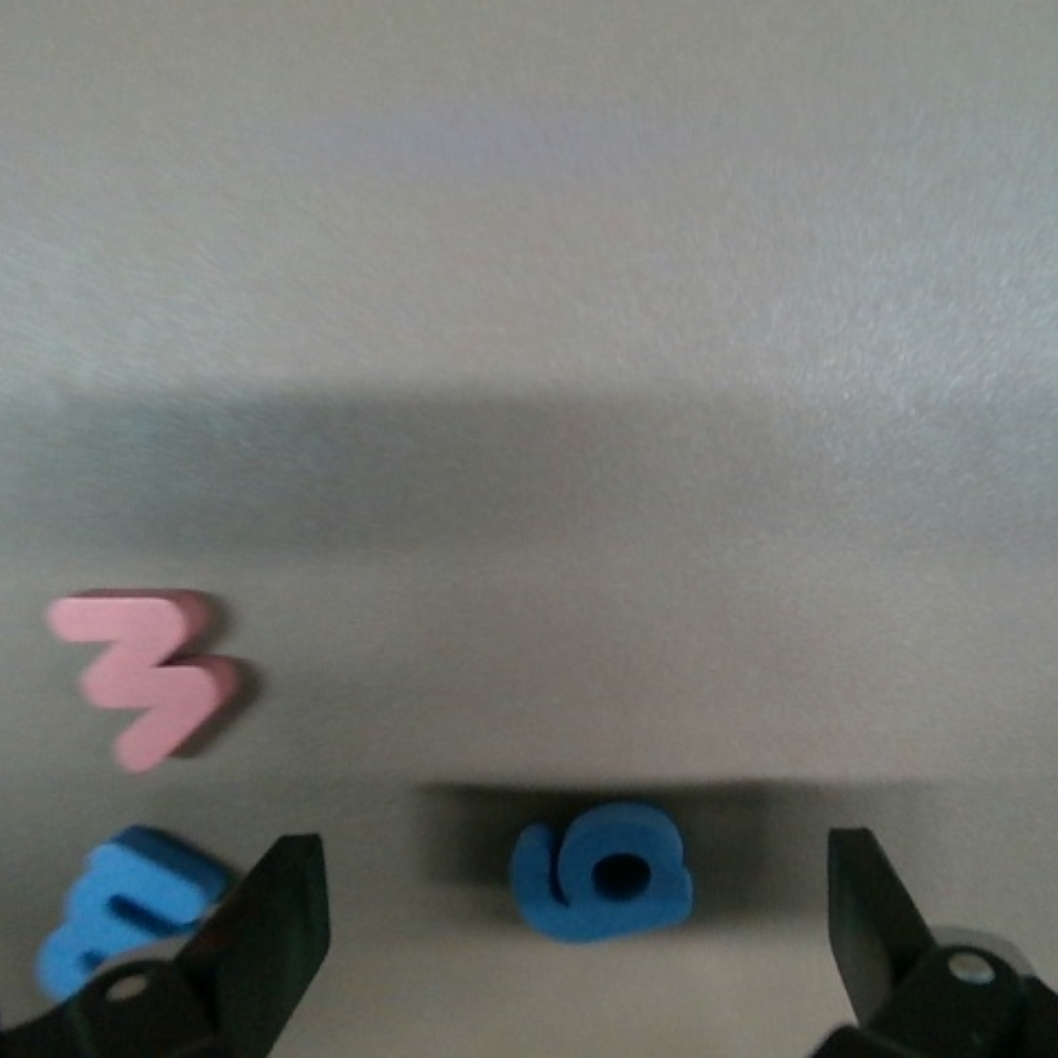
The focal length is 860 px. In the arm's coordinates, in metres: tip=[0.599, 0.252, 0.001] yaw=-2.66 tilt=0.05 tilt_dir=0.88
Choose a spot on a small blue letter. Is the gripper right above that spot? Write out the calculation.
Small blue letter: at (600, 867)
Going straight down, the gripper lands at: (578, 842)
Offset right in the image ≈ 0.003 m
Offset up in the image ≈ -0.006 m
Image right, in the arm's axes = (cos(yaw), sin(yaw)) = (cos(-2.66), sin(-2.66)) = (-0.886, -0.463)
Image up, in the arm's axes = (-sin(yaw), cos(yaw)) = (0.463, -0.886)
Move = offset right × image right + offset up × image up = 0.003 × (-0.886, -0.463) + (-0.006) × (0.463, -0.886) = (-0.005, 0.004) m
Goal = tip + move = (0.599, 0.252) + (-0.005, 0.004) = (0.594, 0.256) m
Length of the move = √((-0.005)² + 0.004²) = 0.006 m
Lined up (within 0.02 m)? 0.006 < 0.02, so yes
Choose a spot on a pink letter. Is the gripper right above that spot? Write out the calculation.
Pink letter: at (142, 673)
Going straight down, the gripper lands at: (578, 842)
Offset right in the image ≈ -0.082 m
Offset up in the image ≈ 0.034 m
Image right, in the arm's axes = (cos(yaw), sin(yaw)) = (cos(-2.66), sin(-2.66)) = (-0.886, -0.463)
Image up, in the arm's axes = (-sin(yaw), cos(yaw)) = (0.463, -0.886)
Move = offset right × image right + offset up × image up = -0.082 × (-0.886, -0.463) + 0.034 × (0.463, -0.886) = (0.088, 0.008) m
Goal = tip + move = (0.599, 0.252) + (0.088, 0.008) = (0.687, 0.260) m
Length of the move = √(0.088² + 0.008²) = 0.088 m
Lined up (within 0.02 m)? 0.088 ≥ 0.02, so no
